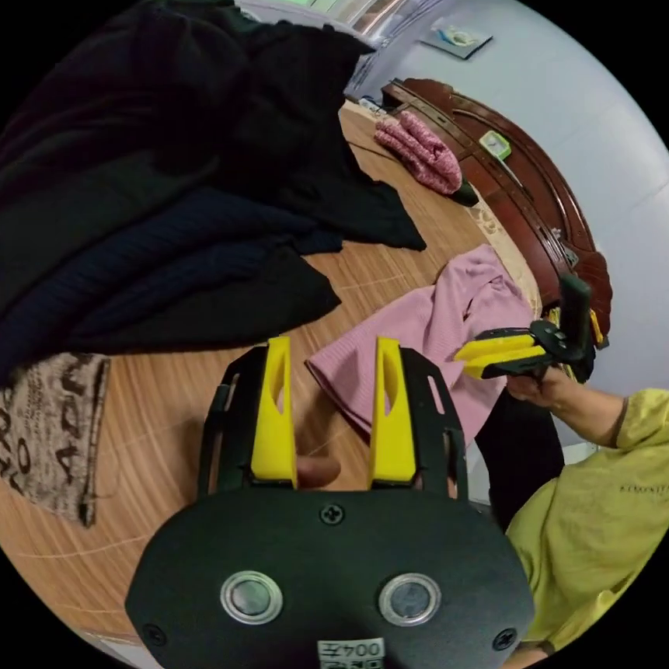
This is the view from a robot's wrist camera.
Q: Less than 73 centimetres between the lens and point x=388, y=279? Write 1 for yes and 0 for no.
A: 1
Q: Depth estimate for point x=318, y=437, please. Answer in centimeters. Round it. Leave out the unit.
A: 24
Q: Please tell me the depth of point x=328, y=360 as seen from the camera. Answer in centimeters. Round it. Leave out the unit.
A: 28
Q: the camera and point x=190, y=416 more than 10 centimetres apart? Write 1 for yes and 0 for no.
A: 1
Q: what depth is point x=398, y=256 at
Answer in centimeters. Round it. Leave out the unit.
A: 49
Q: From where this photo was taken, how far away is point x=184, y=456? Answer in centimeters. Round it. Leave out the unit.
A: 17
